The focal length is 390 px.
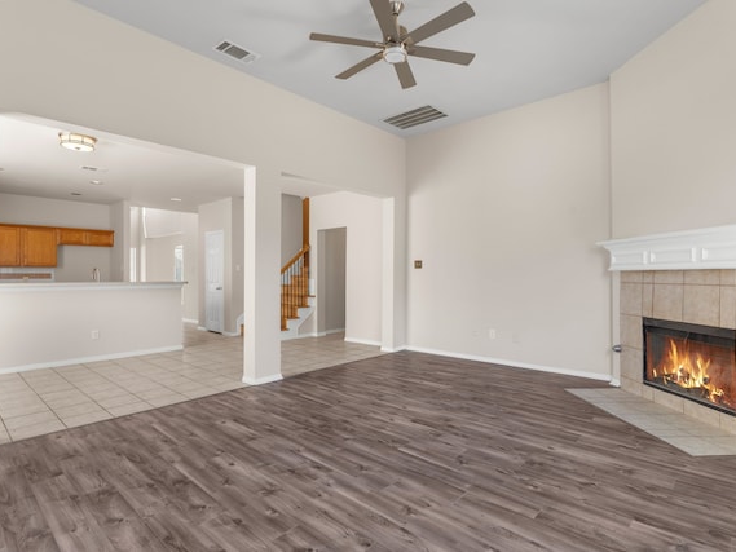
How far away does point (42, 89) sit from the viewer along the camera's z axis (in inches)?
115

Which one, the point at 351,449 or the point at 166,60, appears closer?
the point at 351,449

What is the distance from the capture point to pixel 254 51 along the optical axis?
3.86m

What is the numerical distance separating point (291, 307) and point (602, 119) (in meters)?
6.17

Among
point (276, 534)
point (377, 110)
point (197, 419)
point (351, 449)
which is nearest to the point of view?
point (276, 534)

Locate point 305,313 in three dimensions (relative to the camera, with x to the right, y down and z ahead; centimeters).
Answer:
(-132, 79, 822)

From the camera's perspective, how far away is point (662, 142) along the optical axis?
3.85 metres

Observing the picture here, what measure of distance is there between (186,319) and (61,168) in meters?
5.52

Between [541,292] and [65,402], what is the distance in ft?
17.9

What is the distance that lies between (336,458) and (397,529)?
0.82 metres

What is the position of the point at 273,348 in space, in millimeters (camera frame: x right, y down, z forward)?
(-1121, 854, 4602)

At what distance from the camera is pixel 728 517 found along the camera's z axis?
2055mm

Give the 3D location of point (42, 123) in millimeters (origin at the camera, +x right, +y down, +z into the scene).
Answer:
(-2569, -1202, 3015)

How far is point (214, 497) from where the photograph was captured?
218 centimetres

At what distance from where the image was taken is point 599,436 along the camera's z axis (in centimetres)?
307

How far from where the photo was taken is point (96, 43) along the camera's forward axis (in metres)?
3.19

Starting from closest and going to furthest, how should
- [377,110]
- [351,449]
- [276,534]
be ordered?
1. [276,534]
2. [351,449]
3. [377,110]

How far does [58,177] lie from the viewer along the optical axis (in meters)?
6.38

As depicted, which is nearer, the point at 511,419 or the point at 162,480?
the point at 162,480

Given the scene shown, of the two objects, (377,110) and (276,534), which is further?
(377,110)

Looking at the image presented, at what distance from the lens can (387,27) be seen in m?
2.84

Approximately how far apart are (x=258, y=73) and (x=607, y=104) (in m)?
3.98

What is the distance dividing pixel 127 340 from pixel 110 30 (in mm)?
4364
